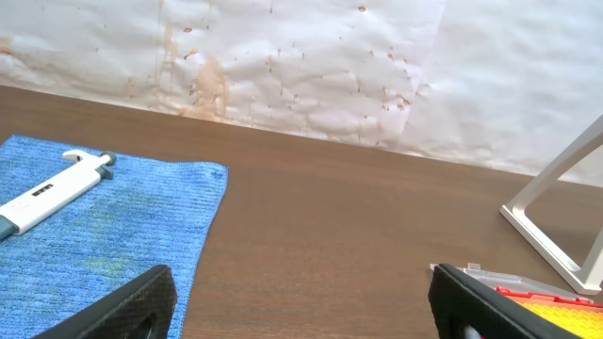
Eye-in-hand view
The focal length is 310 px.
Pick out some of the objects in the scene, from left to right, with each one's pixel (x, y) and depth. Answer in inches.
white pipette: [18, 216]; 11.4 in
blue cloth: [152, 213]; 13.8 in
white stand: [587, 279]; 14.6 in

